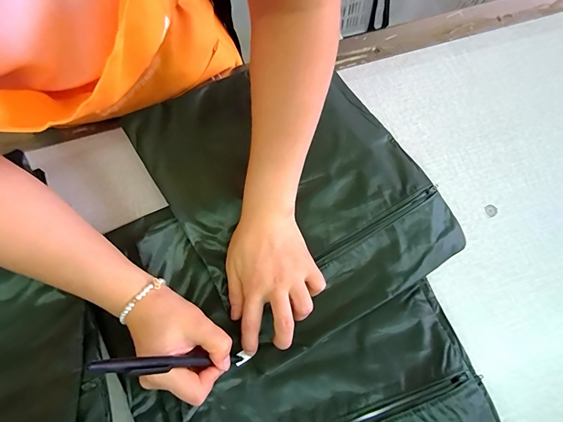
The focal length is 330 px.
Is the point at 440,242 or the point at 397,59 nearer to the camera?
the point at 440,242

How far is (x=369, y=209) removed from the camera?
1.210 feet

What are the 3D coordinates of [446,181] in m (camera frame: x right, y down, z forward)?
(0.194, -0.034, 0.399)

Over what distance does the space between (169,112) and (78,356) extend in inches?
10.49

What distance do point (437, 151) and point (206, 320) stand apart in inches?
12.96

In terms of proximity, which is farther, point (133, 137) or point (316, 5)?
point (133, 137)

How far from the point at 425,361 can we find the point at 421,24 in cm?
43.4

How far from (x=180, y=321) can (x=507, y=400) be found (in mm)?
323

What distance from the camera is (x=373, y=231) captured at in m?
0.364

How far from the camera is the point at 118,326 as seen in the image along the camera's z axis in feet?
1.130

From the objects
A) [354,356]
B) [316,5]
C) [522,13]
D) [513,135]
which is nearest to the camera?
[316,5]

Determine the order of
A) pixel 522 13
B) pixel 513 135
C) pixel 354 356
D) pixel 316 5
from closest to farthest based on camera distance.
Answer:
pixel 316 5 < pixel 354 356 < pixel 513 135 < pixel 522 13

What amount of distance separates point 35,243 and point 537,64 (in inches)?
24.14

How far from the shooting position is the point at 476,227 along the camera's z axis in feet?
1.262

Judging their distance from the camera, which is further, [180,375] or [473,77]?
[473,77]

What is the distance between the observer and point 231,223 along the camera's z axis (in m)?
0.368

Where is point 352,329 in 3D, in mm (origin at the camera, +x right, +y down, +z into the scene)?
(72, 120, 338)

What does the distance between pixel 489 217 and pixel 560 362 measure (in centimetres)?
16.0

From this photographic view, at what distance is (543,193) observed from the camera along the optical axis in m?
0.401

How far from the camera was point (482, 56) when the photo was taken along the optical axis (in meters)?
0.456

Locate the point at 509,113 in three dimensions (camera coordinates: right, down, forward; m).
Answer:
(0.286, -0.122, 0.427)

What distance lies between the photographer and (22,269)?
0.283m

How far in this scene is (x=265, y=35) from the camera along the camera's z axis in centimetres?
28.9
